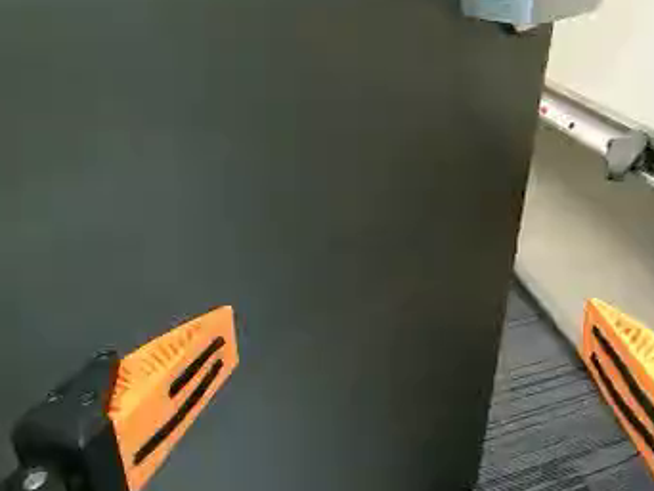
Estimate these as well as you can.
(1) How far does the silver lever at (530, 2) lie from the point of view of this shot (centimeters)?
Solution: 28.1 centimeters from the camera.
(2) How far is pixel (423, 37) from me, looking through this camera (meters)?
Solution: 0.324 meters or so.
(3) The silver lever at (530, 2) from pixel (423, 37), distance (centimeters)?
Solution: My estimate is 7.9 centimeters.
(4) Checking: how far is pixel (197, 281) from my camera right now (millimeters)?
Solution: 313 millimeters from the camera.
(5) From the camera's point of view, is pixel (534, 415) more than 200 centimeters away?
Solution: No.
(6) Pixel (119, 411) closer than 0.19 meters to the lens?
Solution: Yes.
